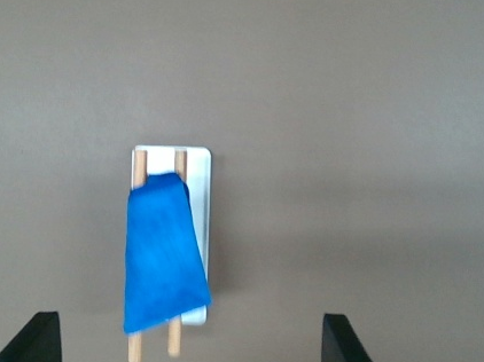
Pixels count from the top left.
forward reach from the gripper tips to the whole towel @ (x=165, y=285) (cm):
31.3
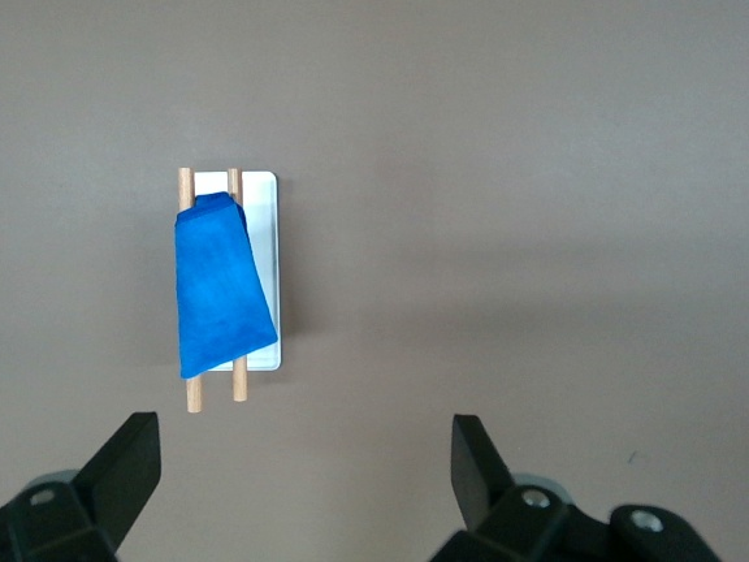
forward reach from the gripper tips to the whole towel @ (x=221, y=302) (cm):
32.0
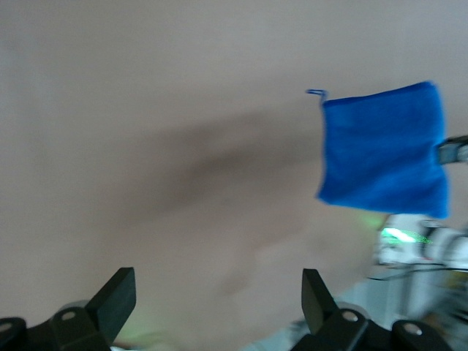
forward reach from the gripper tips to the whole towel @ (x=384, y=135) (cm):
26.7
